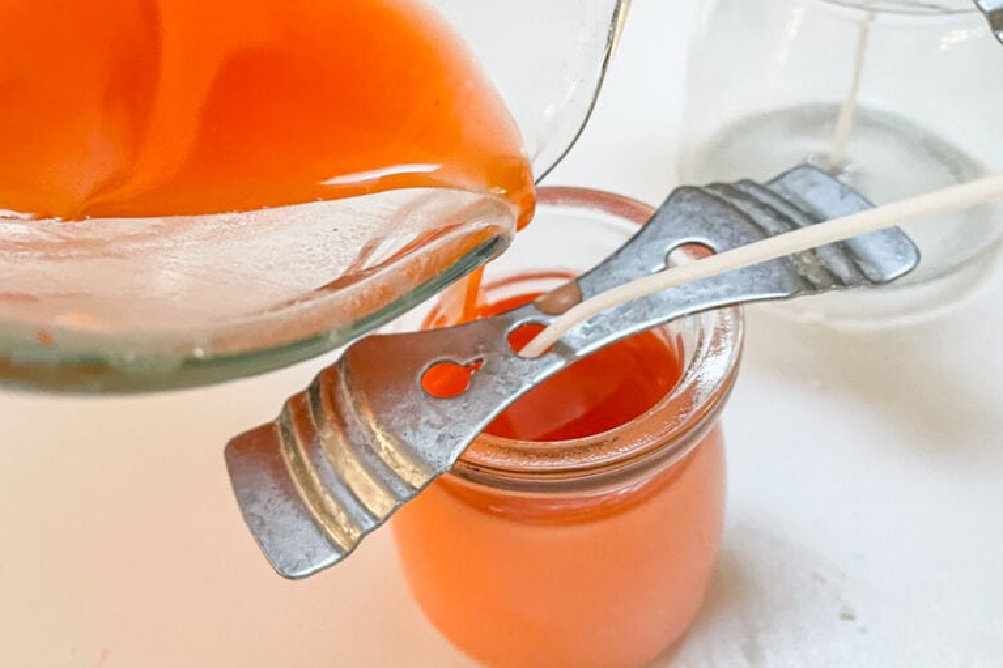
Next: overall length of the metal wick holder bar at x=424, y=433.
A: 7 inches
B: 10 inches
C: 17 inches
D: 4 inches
D

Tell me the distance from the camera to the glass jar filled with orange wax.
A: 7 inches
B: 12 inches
B

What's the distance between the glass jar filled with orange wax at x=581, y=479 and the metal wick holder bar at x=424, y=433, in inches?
1 inch

